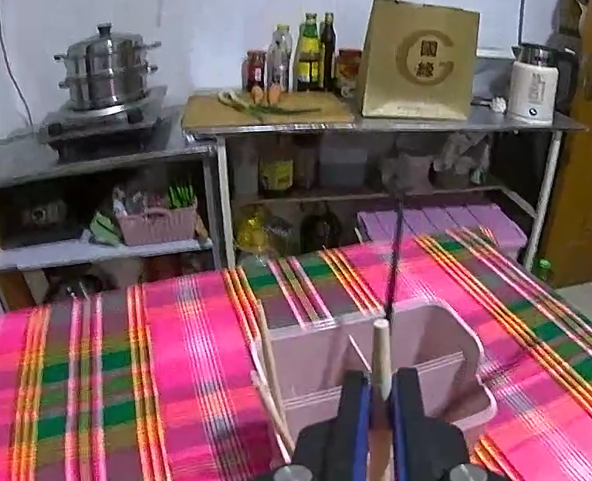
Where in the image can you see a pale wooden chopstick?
(380, 472)

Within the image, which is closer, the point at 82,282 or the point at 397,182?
the point at 82,282

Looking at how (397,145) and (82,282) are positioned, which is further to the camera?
(397,145)

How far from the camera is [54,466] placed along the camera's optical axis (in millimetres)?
363

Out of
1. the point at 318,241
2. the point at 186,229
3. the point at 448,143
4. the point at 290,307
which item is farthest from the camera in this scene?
the point at 318,241

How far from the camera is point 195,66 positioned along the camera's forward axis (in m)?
1.470

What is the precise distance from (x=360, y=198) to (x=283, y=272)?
1.013 meters

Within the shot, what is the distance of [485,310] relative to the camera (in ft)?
1.784

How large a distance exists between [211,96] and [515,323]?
3.691 ft

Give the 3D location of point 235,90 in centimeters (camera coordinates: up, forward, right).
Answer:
(48.2, 148.3, -20.5)

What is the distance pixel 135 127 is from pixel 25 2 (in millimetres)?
750

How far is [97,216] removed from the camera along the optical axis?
124.8 centimetres

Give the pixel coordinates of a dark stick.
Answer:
(394, 263)

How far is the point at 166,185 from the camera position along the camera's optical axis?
48.81 inches

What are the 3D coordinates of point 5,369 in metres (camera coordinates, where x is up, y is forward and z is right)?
(-0.142, 0.466, -0.347)

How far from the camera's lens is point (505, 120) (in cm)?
126.7

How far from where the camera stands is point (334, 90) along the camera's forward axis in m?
1.512

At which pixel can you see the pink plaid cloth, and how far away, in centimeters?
(75, 387), 45.2 centimeters

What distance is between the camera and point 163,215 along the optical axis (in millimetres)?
1218

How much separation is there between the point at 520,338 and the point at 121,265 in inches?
51.23
